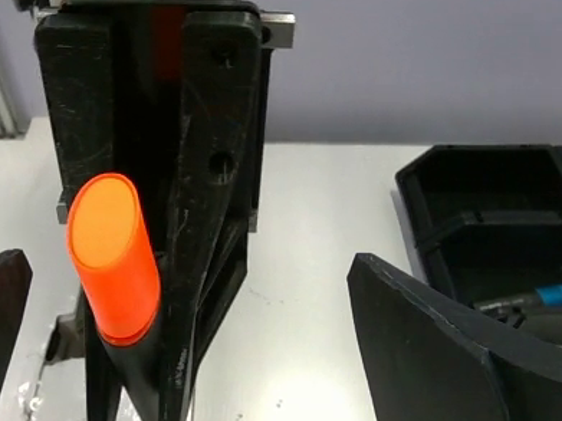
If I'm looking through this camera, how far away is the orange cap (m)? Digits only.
0.119
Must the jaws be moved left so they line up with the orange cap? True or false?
True.
